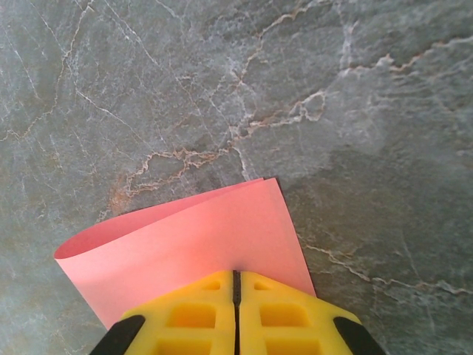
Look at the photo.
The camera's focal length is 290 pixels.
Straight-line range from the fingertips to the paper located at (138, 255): 3.8 centimeters.
